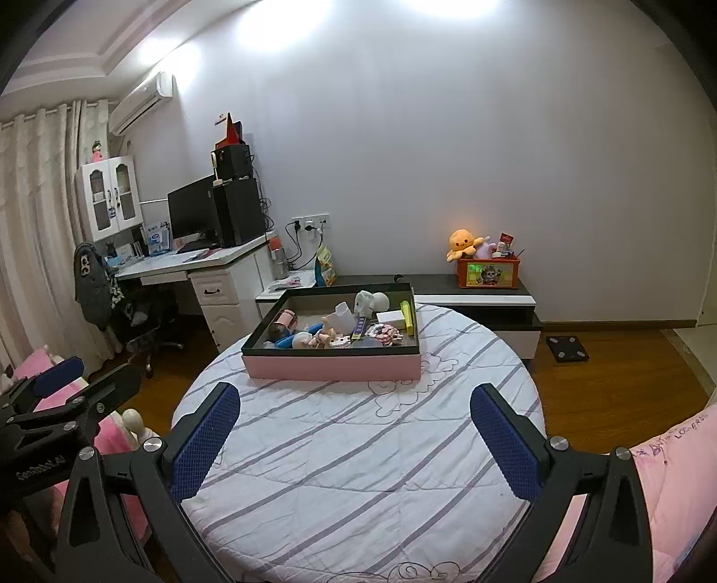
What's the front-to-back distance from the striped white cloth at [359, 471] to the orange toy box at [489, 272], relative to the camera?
1.00 m
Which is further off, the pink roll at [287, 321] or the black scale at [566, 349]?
The black scale
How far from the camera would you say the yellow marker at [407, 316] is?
0.50 m
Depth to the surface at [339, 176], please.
1.44 m
